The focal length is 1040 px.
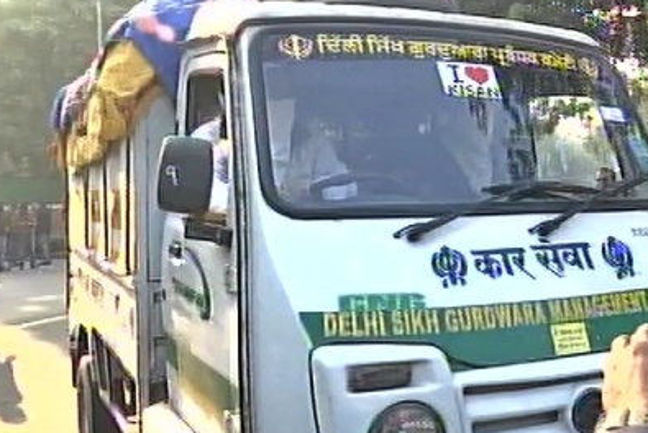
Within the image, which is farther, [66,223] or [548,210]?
[66,223]

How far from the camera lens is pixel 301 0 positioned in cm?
436

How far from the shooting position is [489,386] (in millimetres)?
2913

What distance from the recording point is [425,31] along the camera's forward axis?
3.62 meters

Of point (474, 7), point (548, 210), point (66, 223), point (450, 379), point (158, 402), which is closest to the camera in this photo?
point (450, 379)

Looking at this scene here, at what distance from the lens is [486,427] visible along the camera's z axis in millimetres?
2932

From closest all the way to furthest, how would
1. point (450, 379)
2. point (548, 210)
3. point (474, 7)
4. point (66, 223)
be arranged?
point (450, 379)
point (548, 210)
point (66, 223)
point (474, 7)

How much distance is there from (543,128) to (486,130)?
0.87ft

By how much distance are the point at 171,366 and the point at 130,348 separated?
58 centimetres

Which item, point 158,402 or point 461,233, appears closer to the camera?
point 461,233

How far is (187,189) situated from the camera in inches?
129

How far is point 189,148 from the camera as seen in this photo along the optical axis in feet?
10.6

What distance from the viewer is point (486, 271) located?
10.2 ft

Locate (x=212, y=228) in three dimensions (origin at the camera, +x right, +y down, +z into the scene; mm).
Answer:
(-355, 39, 3361)

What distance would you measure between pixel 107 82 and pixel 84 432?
8.93ft

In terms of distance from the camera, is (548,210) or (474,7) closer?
(548,210)

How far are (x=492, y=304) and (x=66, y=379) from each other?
7.22m

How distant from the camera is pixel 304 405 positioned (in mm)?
2836

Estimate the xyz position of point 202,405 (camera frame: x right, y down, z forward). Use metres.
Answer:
(-0.41, 0.64, 3.54)

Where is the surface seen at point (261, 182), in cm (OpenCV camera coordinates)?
(-19, -10, 318)

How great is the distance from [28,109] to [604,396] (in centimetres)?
3058

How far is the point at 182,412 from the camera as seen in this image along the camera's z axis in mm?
3833

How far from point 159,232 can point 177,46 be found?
76 cm
